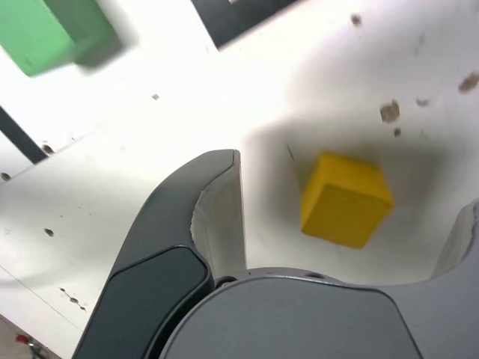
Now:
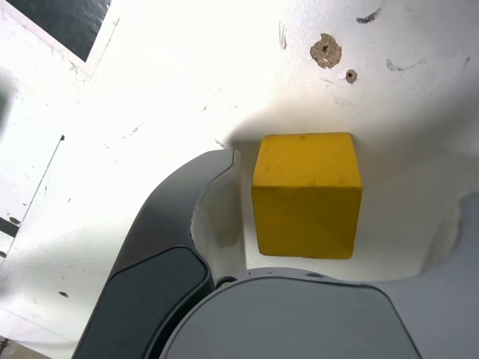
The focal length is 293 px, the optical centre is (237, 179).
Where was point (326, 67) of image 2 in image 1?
[385, 121]
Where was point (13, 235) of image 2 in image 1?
[34, 163]
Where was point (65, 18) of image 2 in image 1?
[221, 15]
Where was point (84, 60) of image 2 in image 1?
[216, 49]
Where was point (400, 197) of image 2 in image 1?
[389, 219]
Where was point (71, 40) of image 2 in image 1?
[215, 31]
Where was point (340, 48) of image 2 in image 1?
[399, 113]
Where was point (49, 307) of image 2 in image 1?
[22, 242]
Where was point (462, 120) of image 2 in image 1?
[446, 181]
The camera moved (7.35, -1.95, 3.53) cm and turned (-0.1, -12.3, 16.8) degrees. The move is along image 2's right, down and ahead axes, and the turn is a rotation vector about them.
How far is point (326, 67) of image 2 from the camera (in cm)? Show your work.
Same point in image 1: (385, 121)
Lens distortion: small
With the camera's turn undone = (385, 121) rotated by (0.1, 12.3, -16.8) degrees = (446, 56)
Parallax in x = 446 - 326 = 120 px
Pixels from centre = 446 - 237 = 209 px
Depth = (focal length * move right - pixels from centre * move ahead) / parallax = (293 * 7.35 - 209 * 3.53) / 120 = (2153.55 - 737.77) / 120 = 1415.78 / 120 = 11.8 cm
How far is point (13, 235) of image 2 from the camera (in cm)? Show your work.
Same point in image 1: (34, 163)
Lens distortion: small
With the camera's turn undone = (34, 163) rotated by (0.1, 12.3, -16.8) degrees = (119, 209)
Parallax in x = 119 - 13 = 106 px
Pixels from centre = 119 - 237 = -118 px
Depth = (focal length * move right - pixels from centre * move ahead) / parallax = (293 * 7.35 - (-118) * 3.53) / 106 = (2153.55 - (-416.54)) / 106 = 2570.09 / 106 = 24.2 cm
